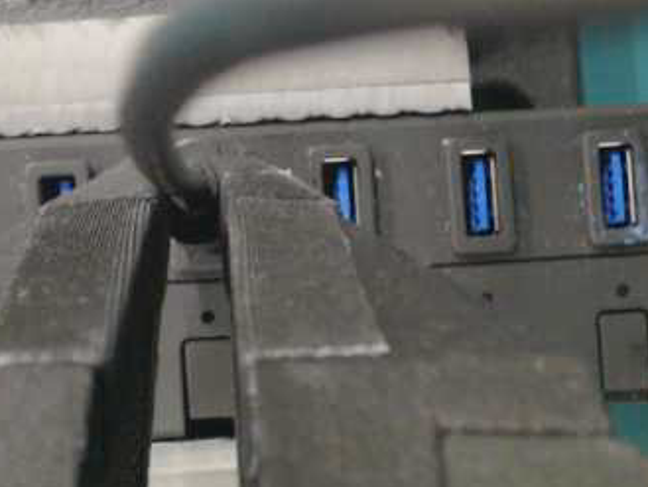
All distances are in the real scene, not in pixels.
The estimated distance from the point at (432,111) to the point at (463,105) is 0.2 in.
The distance from the camera to the point at (410,217) is 7.6 in.
The point at (195,474) and the point at (410,217) are 2.0 in apart.
The camera is separated from the point at (195,474) by 7.6 in.
The point at (432,111) lies at roughly 7.6 in from the camera.
From the lens, the point at (335,148) is about 7.5 in away.
